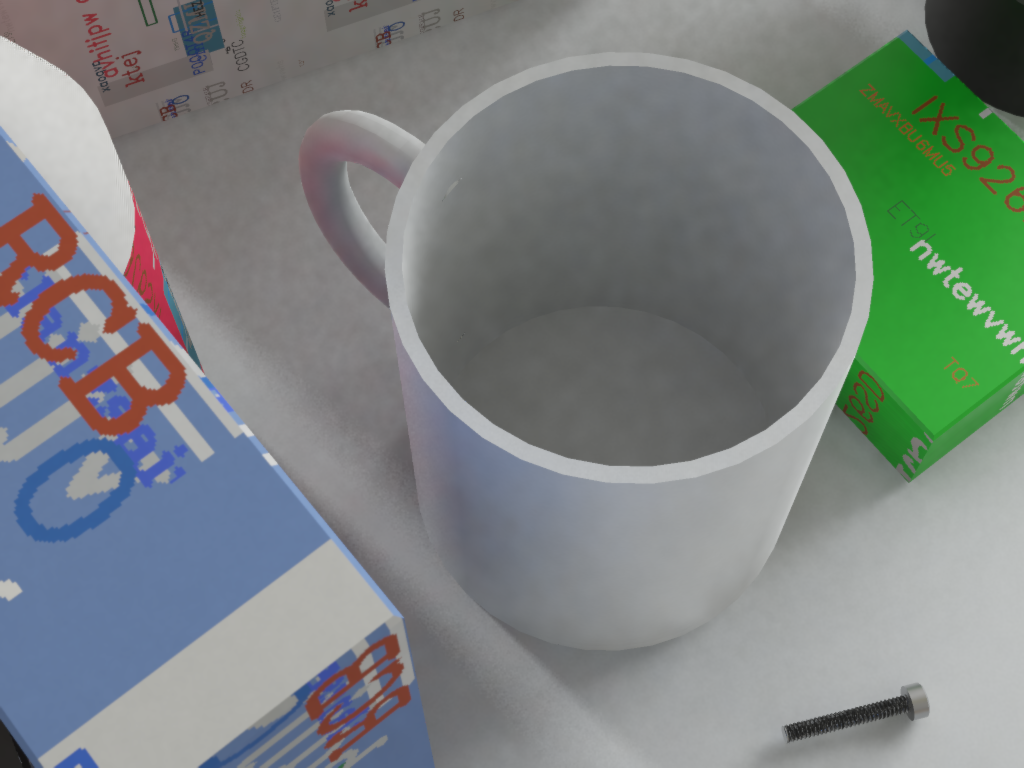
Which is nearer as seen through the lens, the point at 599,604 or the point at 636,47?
the point at 599,604

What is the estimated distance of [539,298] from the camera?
401 millimetres

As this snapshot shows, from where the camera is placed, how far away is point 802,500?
15.55 inches

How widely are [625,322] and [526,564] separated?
90 mm

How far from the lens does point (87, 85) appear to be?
41.2 centimetres

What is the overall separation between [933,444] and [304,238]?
15.7 cm

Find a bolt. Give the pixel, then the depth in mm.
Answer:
(863, 714), 370 mm

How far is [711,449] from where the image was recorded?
39.6cm

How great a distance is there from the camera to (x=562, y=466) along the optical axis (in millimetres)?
288

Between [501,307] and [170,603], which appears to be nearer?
[170,603]

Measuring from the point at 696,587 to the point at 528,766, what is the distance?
57mm

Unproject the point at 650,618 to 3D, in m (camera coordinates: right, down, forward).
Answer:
(0.029, 0.049, 0.361)

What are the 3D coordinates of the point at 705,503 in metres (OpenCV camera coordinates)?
(0.034, 0.021, 0.302)

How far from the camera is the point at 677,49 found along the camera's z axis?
44.5cm

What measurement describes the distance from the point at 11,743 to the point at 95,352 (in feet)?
0.61

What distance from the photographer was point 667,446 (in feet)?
1.30

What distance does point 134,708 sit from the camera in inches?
7.30

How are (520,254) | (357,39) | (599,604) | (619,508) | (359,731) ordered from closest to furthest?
1. (359,731)
2. (619,508)
3. (599,604)
4. (520,254)
5. (357,39)
